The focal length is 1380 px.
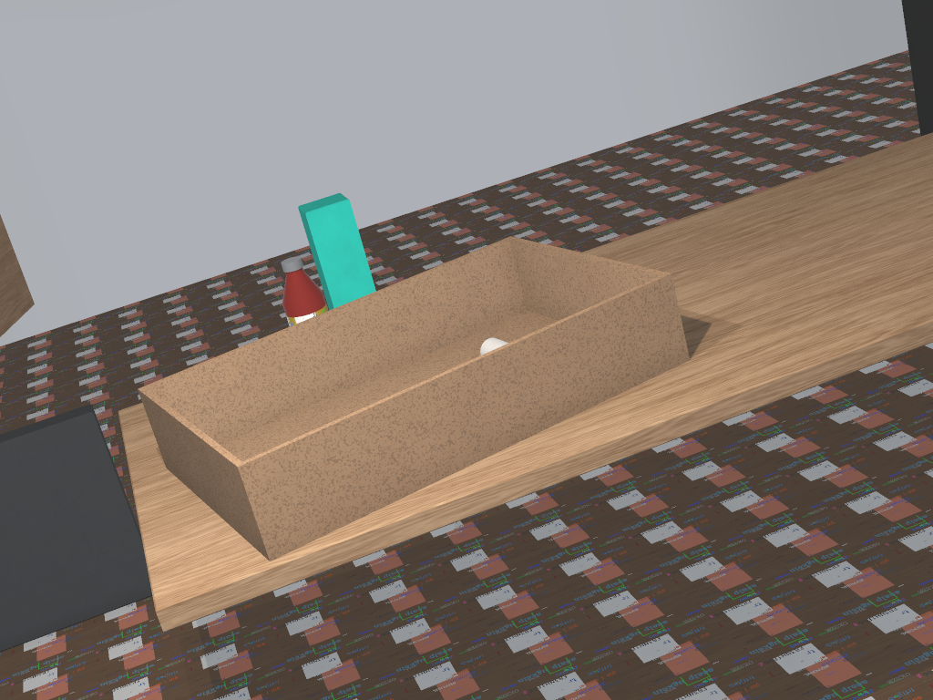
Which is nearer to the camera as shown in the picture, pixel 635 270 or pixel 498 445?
pixel 498 445

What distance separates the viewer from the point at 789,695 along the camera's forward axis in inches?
96.05

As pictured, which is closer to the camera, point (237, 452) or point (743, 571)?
point (237, 452)

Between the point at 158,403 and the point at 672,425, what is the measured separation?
0.653m

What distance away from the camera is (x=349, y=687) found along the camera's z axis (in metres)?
2.822

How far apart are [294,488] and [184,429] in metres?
0.211

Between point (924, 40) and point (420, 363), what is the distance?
1878mm

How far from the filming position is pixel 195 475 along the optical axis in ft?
5.647

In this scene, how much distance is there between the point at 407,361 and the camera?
201.9cm

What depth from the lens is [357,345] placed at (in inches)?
77.76

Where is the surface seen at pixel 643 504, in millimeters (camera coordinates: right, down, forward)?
(416, 362, 3231)

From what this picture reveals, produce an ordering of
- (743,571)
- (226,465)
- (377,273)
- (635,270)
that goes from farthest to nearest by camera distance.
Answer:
(377,273) > (743,571) > (635,270) > (226,465)

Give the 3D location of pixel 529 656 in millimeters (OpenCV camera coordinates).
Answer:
(127, 614, 2761)

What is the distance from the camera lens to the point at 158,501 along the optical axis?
1.777 m

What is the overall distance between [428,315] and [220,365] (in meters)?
0.321

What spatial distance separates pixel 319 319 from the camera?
1.939 metres

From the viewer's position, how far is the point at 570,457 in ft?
5.245

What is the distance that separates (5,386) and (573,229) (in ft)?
7.696

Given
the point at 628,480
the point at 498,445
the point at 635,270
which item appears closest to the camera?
the point at 498,445

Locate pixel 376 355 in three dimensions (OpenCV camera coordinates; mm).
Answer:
(-130, 7, 1993)

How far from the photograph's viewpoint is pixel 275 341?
1913 mm

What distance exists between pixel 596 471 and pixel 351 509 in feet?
6.357

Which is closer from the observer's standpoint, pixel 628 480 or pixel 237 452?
pixel 237 452
